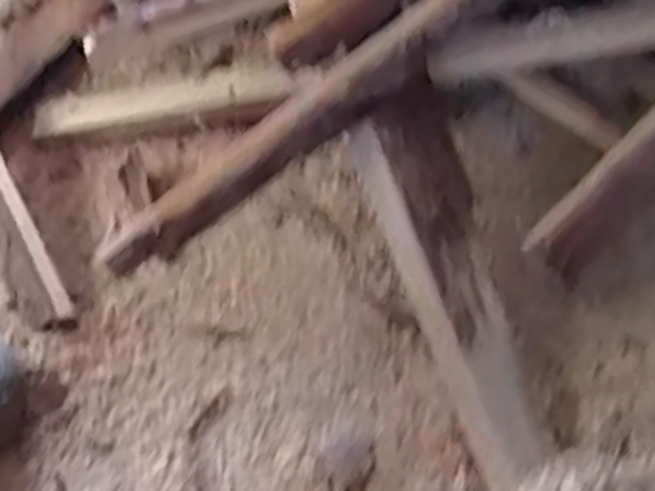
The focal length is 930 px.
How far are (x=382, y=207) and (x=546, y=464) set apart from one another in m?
0.172

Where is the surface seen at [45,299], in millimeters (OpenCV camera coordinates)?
(-178, 34, 587)

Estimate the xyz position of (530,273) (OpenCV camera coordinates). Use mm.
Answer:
(131, 18, 599)

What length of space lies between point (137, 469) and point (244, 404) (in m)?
0.071

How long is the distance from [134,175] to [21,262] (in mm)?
97

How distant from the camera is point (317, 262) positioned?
1.991 ft

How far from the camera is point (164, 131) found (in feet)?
2.220

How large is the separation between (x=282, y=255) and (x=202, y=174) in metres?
0.098

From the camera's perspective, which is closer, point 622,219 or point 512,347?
point 512,347

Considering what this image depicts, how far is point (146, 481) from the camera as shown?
519 millimetres

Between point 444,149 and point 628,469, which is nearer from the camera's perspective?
point 628,469

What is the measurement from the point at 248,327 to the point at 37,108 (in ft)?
0.828

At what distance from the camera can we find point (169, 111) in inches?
26.64

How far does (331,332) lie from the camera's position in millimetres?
572

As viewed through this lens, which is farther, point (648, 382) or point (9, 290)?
point (9, 290)

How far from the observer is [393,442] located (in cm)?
51.1

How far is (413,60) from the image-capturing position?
535 millimetres

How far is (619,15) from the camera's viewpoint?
24.03 inches

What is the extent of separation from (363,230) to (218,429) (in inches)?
6.50

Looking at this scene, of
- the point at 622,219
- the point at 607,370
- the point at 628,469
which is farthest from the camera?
the point at 622,219

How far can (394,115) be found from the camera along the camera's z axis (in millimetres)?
541

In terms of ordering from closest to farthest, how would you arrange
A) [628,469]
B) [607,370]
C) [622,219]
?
[628,469] < [607,370] < [622,219]

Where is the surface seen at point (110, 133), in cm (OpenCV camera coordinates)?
(-15.9, -8.2, 67.8)
